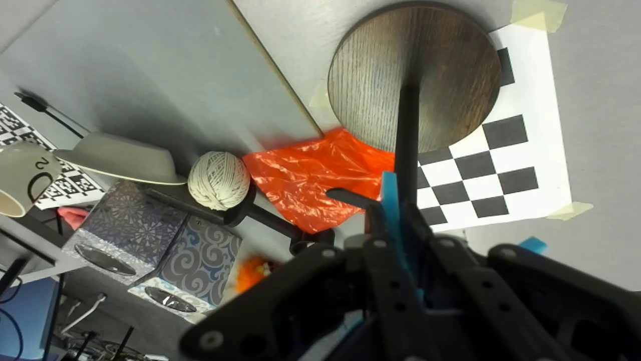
Looking at the twine ball at (x=219, y=179), how wide is it?
7.6cm
Work out whether the twine ball at (x=219, y=179) or the orange fluffy toy at (x=257, y=268) is the more distant one.
The orange fluffy toy
